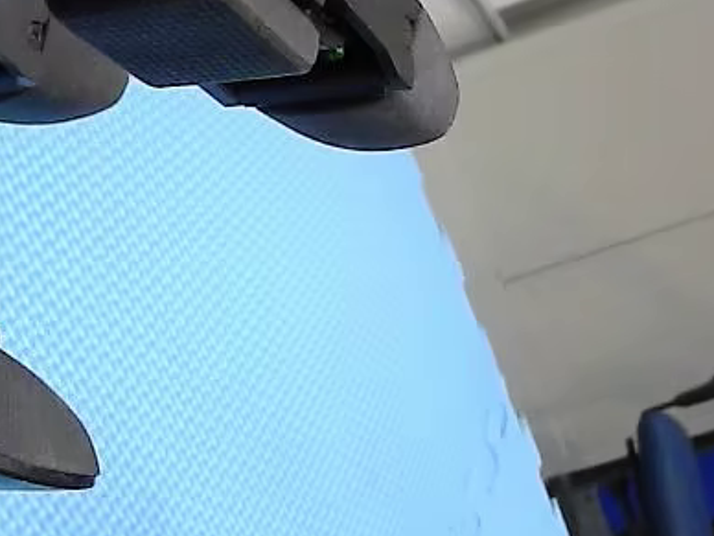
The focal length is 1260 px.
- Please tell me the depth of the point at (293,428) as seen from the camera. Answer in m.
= 0.395
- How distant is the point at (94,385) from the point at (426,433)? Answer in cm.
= 24.0
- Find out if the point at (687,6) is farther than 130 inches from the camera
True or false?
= False
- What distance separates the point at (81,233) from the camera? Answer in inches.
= 12.2
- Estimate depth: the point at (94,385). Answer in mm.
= 296
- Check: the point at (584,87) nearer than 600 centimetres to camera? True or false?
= True
